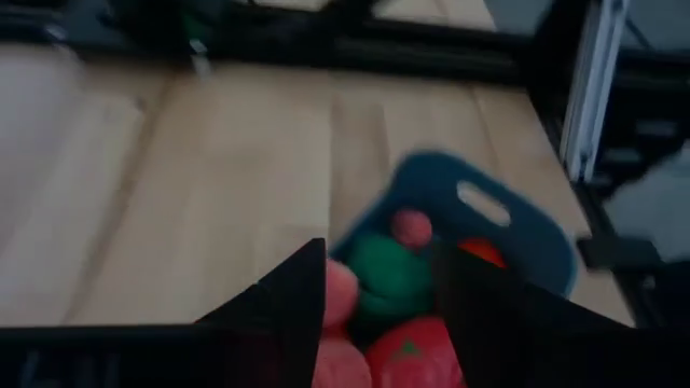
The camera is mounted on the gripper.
[request] Determine whether the little pink-red toy at (413, 231) is wider than 4.8 cm.
1: Yes
2: No
[reply] 2
